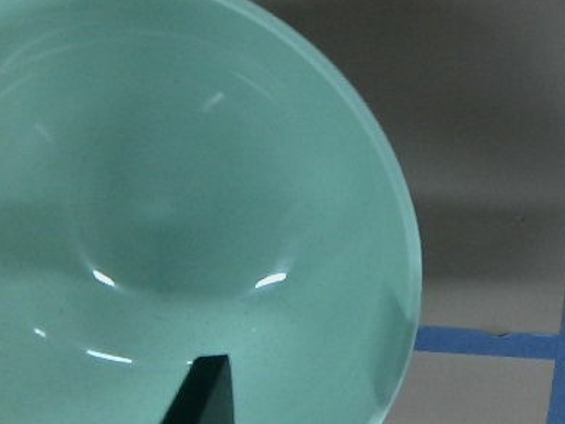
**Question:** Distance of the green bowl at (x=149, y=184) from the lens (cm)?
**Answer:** 21.2

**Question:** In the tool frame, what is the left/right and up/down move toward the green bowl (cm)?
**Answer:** left: 8.4 / up: 3.3

